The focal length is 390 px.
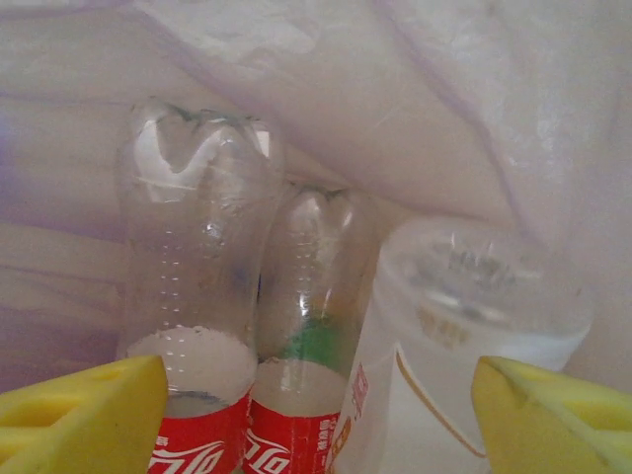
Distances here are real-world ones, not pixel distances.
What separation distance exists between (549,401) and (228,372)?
0.444 ft

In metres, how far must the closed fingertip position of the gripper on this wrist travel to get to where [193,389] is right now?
0.092

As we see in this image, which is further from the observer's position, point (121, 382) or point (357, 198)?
point (357, 198)

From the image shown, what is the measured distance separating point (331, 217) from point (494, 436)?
135mm

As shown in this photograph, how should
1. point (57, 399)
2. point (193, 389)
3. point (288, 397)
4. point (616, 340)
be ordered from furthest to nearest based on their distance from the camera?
point (616, 340) > point (288, 397) > point (193, 389) > point (57, 399)

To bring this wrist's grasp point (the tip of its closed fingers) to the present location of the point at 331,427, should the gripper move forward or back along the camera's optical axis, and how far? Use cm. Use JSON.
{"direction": "forward", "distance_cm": 10.8}

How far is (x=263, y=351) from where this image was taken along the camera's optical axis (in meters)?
0.206

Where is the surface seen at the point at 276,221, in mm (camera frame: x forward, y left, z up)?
(197, 19, 8)

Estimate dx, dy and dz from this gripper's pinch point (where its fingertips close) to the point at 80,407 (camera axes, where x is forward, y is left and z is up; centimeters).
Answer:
(-2.7, 4.2, 0.4)

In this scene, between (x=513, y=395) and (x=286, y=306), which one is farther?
(x=286, y=306)

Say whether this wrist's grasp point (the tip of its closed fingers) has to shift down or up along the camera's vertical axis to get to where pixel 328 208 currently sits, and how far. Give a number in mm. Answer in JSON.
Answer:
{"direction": "up", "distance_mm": 48}

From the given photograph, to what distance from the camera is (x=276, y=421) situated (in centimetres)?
19.8

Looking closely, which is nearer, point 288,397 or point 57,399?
point 57,399

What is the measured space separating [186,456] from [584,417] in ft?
0.498

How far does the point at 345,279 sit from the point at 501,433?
0.443ft

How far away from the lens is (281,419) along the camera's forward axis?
0.197m

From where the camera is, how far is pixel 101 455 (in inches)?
2.70

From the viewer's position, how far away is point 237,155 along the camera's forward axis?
15.8cm

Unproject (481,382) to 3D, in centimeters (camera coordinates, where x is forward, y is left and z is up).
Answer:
(9.0, -3.9, -3.4)

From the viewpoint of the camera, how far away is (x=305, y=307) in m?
0.205

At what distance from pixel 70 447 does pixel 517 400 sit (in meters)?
0.079

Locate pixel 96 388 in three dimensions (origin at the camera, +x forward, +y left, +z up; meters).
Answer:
(0.073, 0.042, -0.029)

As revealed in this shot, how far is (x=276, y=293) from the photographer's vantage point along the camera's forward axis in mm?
208

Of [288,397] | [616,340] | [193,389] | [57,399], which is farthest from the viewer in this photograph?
[616,340]

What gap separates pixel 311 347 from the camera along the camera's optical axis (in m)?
0.205

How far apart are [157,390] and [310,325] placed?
12.0 cm

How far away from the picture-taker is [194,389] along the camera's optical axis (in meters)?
0.163
